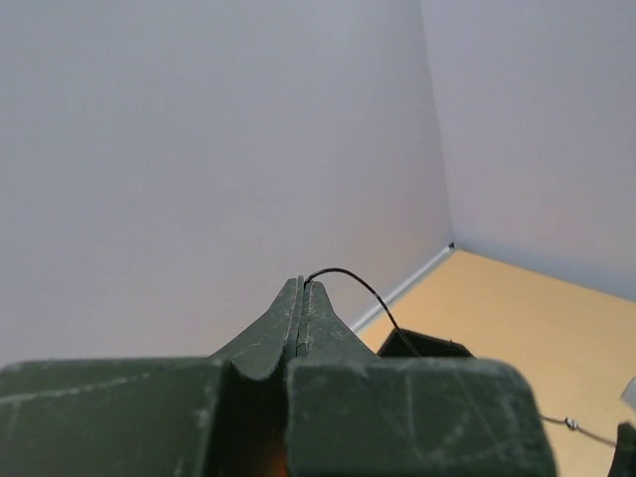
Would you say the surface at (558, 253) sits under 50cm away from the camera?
No.
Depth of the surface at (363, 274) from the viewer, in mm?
About 915mm.
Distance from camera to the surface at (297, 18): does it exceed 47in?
No.
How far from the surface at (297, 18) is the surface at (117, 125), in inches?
About 13.4in.
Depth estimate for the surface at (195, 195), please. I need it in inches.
About 24.4in.
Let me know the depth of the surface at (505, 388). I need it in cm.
About 3.2cm.
